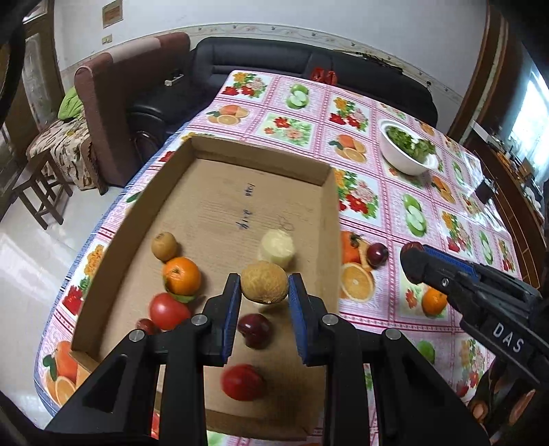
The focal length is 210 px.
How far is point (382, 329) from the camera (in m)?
0.18
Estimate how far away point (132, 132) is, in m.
1.05
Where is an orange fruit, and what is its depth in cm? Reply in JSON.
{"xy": [182, 274], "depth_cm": 16.1}
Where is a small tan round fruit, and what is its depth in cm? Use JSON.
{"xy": [264, 282], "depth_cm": 11.0}
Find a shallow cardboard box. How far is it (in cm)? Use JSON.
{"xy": [218, 194], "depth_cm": 25.6}
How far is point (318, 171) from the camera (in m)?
0.27
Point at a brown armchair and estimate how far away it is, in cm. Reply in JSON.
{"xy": [132, 67], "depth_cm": 78.5}
